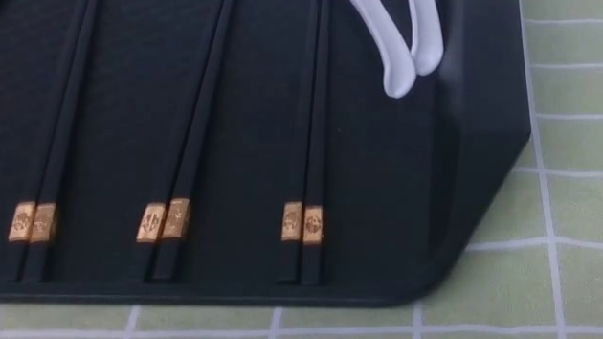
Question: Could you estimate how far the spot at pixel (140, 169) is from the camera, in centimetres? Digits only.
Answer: 39.8

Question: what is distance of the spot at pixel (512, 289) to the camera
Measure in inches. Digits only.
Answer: 12.9

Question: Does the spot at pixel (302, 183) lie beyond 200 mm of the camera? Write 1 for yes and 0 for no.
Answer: 1

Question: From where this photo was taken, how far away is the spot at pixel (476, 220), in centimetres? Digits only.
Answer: 33.3

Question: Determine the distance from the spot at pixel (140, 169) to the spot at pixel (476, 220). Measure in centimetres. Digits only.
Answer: 15.4

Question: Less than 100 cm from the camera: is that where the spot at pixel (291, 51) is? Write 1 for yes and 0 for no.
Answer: 1

